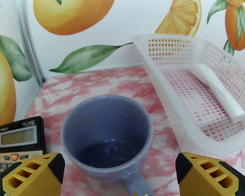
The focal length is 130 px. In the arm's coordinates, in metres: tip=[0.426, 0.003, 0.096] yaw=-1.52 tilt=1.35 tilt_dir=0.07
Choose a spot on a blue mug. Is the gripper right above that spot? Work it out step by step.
Blue mug: at (107, 122)
Going straight down, the gripper lands at: (120, 182)
Error right in the picture ~ -0.011 m
Error up in the picture ~ 0.069 m
Picture right, in the arm's axes = (cos(yaw), sin(yaw)) = (cos(-1.52), sin(-1.52)) = (0.051, -0.999)
Picture up, in the arm's axes = (-sin(yaw), cos(yaw)) = (0.999, 0.051)
Move = error right * picture right + error up * picture up = -0.011 * (0.051, -0.999) + 0.069 * (0.999, 0.051) = (0.068, 0.015) m
Goal = tip + move = (0.426, 0.003) + (0.068, 0.015) = (0.494, 0.018) m
Length of the move = sqrt(0.068**2 + 0.015**2) = 0.070 m
Lined up (within 0.02 m)? 0.070 >= 0.02, so no
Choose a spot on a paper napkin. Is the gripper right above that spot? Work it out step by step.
Paper napkin: at (218, 91)
Going straight down, the gripper lands at: (120, 182)
Error right in the picture ~ 0.230 m
Error up in the picture ~ 0.130 m
Picture right, in the arm's axes = (cos(yaw), sin(yaw)) = (cos(-1.52), sin(-1.52)) = (0.051, -0.999)
Picture up, in the arm's axes = (-sin(yaw), cos(yaw)) = (0.999, 0.051)
Move = error right * picture right + error up * picture up = 0.230 * (0.051, -0.999) + 0.130 * (0.999, 0.051) = (0.142, -0.223) m
Goal = tip + move = (0.426, 0.003) + (0.142, -0.223) = (0.568, -0.220) m
Length of the move = sqrt(0.142**2 + (-0.223)**2) = 0.264 m
Lined up (within 0.02 m)? 0.264 >= 0.02, so no
